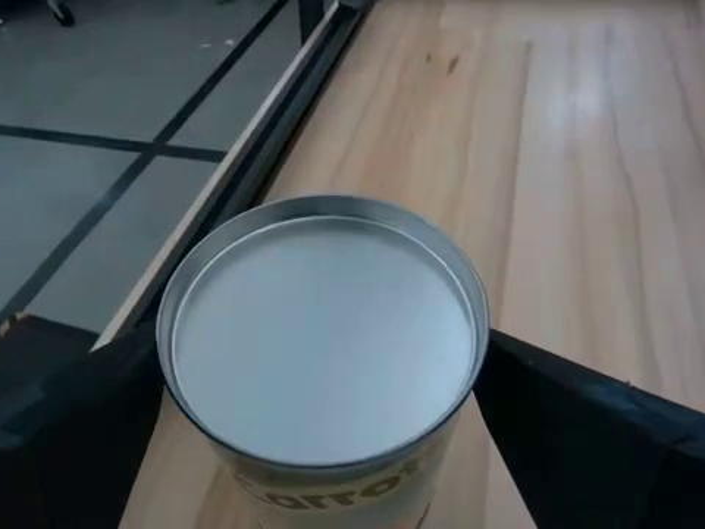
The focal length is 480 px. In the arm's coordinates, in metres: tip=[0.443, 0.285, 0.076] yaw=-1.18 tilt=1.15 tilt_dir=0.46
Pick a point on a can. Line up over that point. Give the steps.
Can: pixel (323, 346)
Spot straight below the gripper: (329, 352)
Offset right in the picture ~ 0.000 m
Offset up in the picture ~ -0.012 m
Picture right, in the arm's axes = (cos(yaw), sin(yaw)) = (cos(-1.18), sin(-1.18)) = (0.381, -0.925)
Picture up, in the arm's axes = (-sin(yaw), cos(yaw)) = (0.925, 0.381)
Move = offset right * picture right + offset up * picture up = 0.000 * (0.381, -0.925) + (-0.012) * (0.925, 0.381) = (-0.011, -0.005) m
New position = tip + move = (0.443, 0.285) + (-0.011, -0.005) = (0.432, 0.280) m
Length of the move = sqrt((-0.011)**2 + (-0.005)**2) = 0.012 m
Lined up before moving (within 0.02 m)? 0.012 < 0.02, so yes
